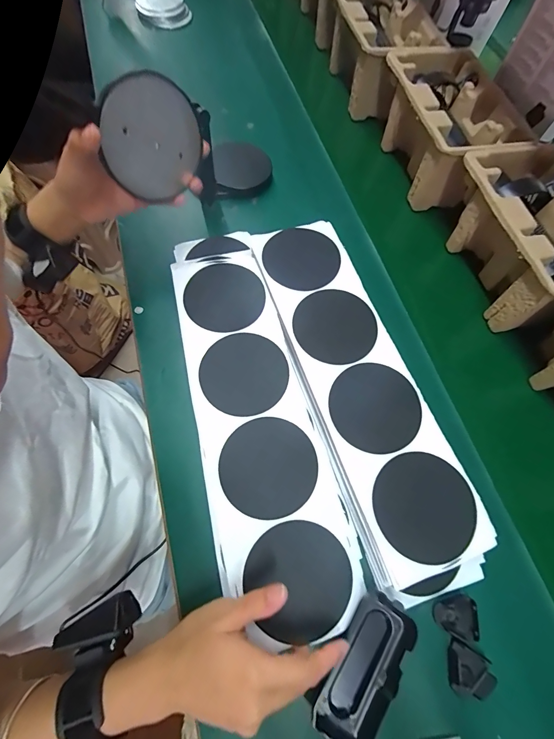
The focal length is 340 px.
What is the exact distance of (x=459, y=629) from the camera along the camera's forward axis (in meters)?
0.31

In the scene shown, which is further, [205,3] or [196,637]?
[205,3]

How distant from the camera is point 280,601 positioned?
0.830ft

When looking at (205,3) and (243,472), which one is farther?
(205,3)

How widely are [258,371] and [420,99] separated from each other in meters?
0.45

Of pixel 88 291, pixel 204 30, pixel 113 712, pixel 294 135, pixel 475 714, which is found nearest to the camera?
pixel 113 712

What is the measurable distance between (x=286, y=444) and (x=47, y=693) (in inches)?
10.80

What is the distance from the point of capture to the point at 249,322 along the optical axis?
38.8 cm

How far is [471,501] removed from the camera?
313mm

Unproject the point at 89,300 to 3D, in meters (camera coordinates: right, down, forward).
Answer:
(-0.546, -0.200, 0.974)

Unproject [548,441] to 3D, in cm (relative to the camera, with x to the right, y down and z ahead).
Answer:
(33.9, 8.9, 41.9)

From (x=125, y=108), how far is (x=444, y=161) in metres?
0.39

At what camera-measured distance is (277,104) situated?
60.0 cm

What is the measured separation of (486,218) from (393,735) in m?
0.54

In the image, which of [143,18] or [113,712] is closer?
[113,712]

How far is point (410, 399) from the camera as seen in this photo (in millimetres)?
349

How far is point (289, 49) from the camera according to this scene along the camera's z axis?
844 mm

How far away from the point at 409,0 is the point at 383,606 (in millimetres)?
903

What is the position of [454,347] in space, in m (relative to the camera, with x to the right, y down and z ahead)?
(0.268, -0.033, 0.505)

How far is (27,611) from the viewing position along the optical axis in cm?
32.0

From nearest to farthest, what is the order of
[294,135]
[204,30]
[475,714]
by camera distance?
[475,714] < [294,135] < [204,30]

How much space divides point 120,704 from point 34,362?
0.921 ft

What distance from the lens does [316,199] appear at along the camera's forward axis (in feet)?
1.70
